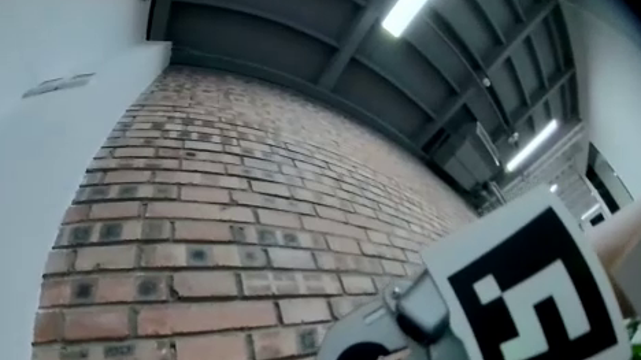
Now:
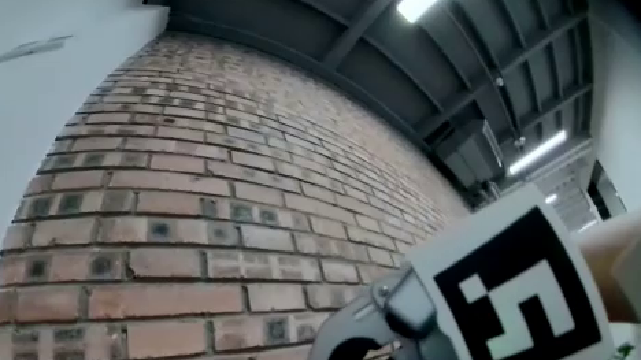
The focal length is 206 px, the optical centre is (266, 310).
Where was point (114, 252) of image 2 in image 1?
[158, 276]
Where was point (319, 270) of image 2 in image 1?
[340, 284]
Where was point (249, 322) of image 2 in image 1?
[284, 334]
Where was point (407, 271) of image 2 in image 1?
[421, 273]
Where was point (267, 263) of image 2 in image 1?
[294, 280]
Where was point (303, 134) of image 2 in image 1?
[310, 159]
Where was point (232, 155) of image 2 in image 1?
[251, 184]
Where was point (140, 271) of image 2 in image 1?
[183, 292]
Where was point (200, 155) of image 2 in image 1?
[224, 186]
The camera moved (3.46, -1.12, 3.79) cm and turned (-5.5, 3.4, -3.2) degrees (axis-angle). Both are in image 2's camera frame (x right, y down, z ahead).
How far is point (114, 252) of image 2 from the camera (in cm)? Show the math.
In image 1: (158, 276)
Lens distortion: too large to triangulate
Estimated depth ≈ 27.0 cm
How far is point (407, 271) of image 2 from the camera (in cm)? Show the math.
In image 1: (421, 273)
Lens distortion: too large to triangulate
Estimated depth ≈ 8.7 cm
